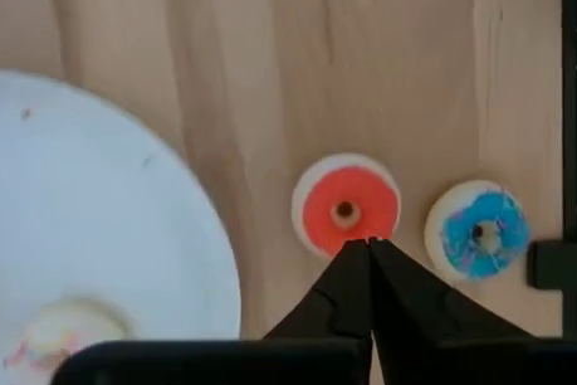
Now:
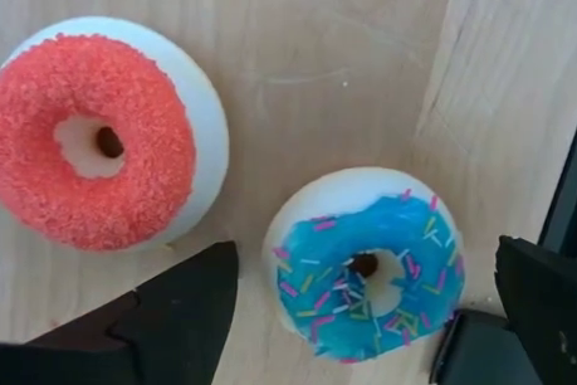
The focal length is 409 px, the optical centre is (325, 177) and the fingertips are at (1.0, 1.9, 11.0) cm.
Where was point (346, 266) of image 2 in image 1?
[470, 233]
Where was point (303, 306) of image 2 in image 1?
[456, 256]
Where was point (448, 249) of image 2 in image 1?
[516, 209]
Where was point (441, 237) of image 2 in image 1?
[511, 204]
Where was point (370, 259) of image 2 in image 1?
[478, 227]
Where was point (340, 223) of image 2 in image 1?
[464, 213]
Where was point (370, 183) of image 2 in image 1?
[470, 190]
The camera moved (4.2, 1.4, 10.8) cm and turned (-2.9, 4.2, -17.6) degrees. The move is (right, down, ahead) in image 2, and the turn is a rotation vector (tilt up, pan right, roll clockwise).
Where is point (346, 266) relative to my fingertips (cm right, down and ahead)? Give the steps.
In image 1: (470, 233)
Lens distortion: small
Corrected for the turn = (470, 233) rotated by (2.9, -4.2, 17.6) degrees = (417, 247)
Parallax in x = 417 - 346 = 71 px
Pixels from centre = 417 - 325 = 92 px
Depth = (focal length × move right - pixels from centre × move ahead) / parallax = (409 × 4.2 - 92 × 10.8) / 71 = (1717.8 - 993.6) / 71 = 724.2 / 71 = 10.2 cm
Right of the camera = (x - centre x) × depth / focal length = (346 - 325) × 10.2 / 409 = 0.5 cm
Down from the camera = (y - centre y) × depth / focal length = (266 - 177) × 10.2 / 409 = 2.2 cm
From the fingertips = (right, down, depth) - fingertips = (0.5, 2.2, 10.2) - (1.0, 1.9, 11.0) = (-0.5, 0.3, -0.8) cm
Between the fingers? yes
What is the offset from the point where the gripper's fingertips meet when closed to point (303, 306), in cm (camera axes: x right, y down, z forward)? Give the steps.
In image 1: (456, 256)
Lens distortion: small
Corrected for the turn = (456, 256) rotated by (2.9, -4.2, 17.6) degrees = (397, 264)
Parallax in x = 397 - 303 = 94 px
Pixels from centre = 397 - 325 = 72 px
Depth = (focal length × move right - pixels from centre × move ahead) / parallax = (409 × 4.2 - 72 × 10.8) / 94 = (1717.8 - 777.6) / 94 = 940.2 / 94 = 10.0 cm
Right of the camera = (x - centre x) × depth / focal length = (303 - 325) × 10.0 / 409 = -0.5 cm
Down from the camera = (y - centre y) × depth / focal length = (306 - 177) × 10.0 / 409 = 3.2 cm
From the fingertips = (right, down, depth) - fingertips = (-0.5, 3.2, 10.0) - (1.0, 1.9, 11.0) = (-1.5, 1.3, -1.0) cm
Between the fingers? yes
